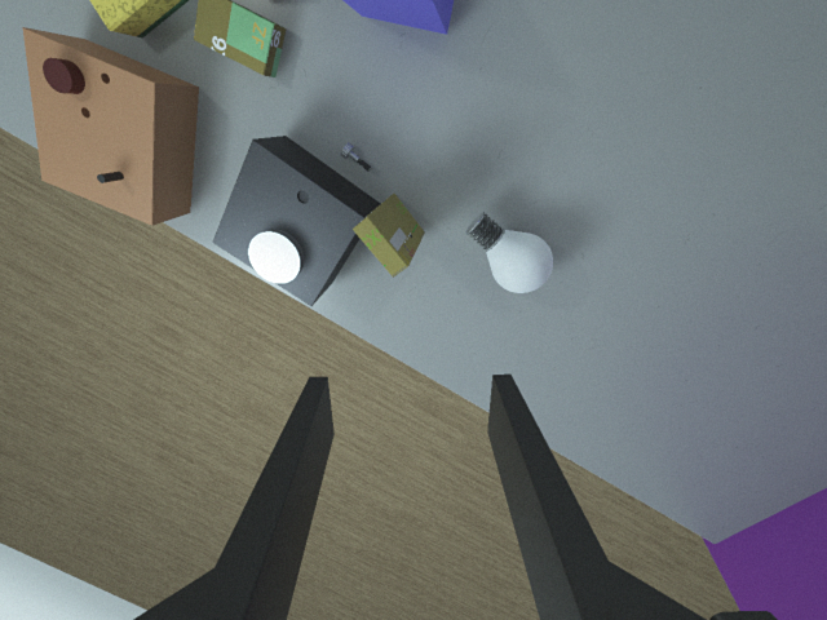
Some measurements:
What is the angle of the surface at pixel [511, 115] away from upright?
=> 90 deg
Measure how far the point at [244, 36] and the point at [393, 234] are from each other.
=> 20.5 cm
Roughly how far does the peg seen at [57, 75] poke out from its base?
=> 1.2 cm
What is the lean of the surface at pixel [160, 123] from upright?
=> 1 deg
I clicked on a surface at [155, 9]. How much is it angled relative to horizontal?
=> 90 deg
